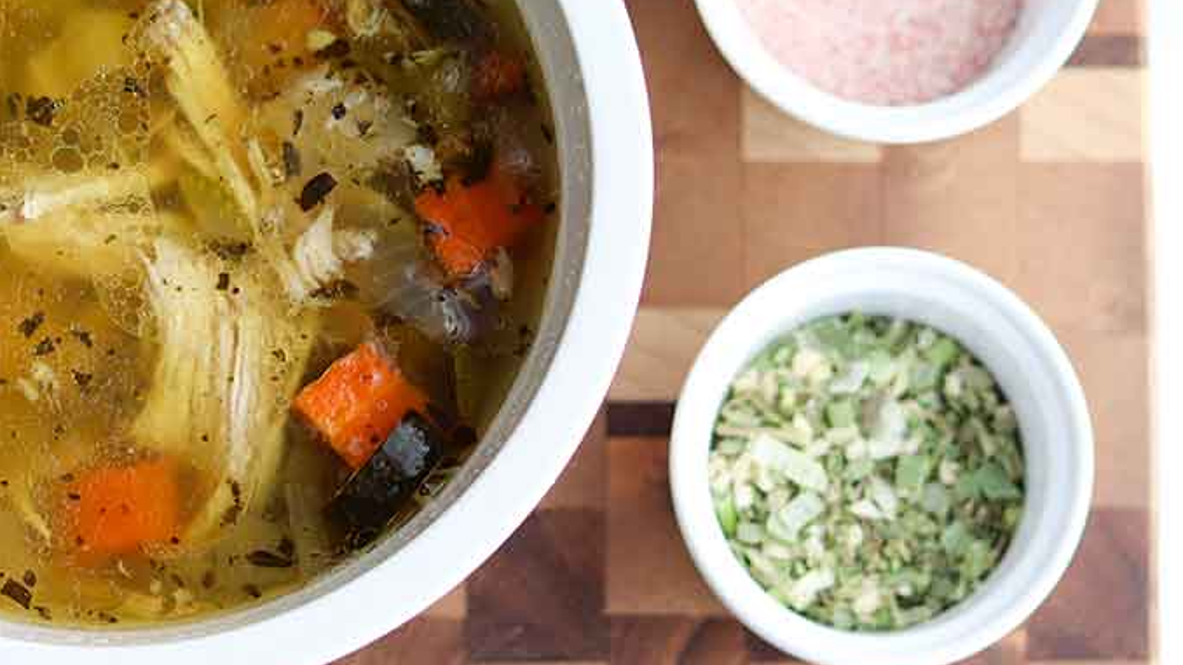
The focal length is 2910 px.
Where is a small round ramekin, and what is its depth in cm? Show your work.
Position in the image: (1004, 360)
Endpoints: (815, 259), (986, 646)
Span in pixels = √((986 - 815)² + (646 - 259)²) = 423 px
Real span ≈ 7.0 cm
Distance = focal length · real span / span in pixels = 2910 · 7.0 / 423 = 48.2 cm
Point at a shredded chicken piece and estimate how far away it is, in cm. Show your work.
Position in the image: (220, 377)
Endpoints: (203, 252), (234, 514)
Span in pixels = √((234 - 203)² + (514 - 252)²) = 264 px
Real span ≈ 3.9 cm
Distance = focal length · real span / span in pixels = 2910 · 3.9 / 264 = 43.0 cm
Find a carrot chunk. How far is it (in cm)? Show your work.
Position in the image: (358, 402)
Endpoints: (318, 431), (400, 370)
Span in pixels = √((400 - 318)² + (431 - 370)²) = 102 px
Real span ≈ 1.5 cm
Distance = focal length · real span / span in pixels = 2910 · 1.5 / 102 = 42.8 cm
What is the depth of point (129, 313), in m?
0.432
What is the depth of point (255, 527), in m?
0.431
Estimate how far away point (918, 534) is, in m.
0.496
